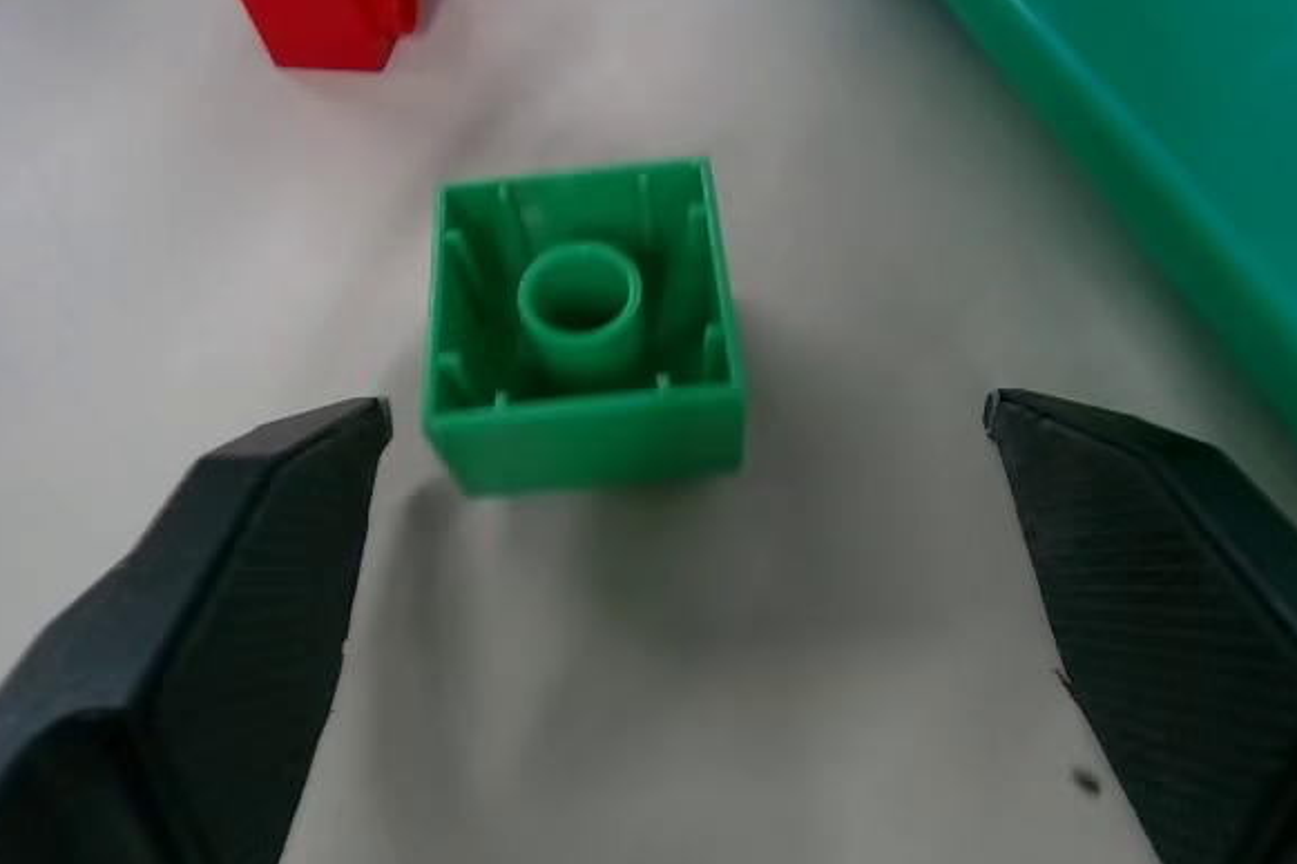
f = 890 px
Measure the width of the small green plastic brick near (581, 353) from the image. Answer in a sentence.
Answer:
The width of the small green plastic brick near (581, 353) is 0.033 m.
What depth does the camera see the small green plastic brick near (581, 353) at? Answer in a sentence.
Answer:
Relative to the camera, the small green plastic brick near (581, 353) sits at a depth of 0.098 m.
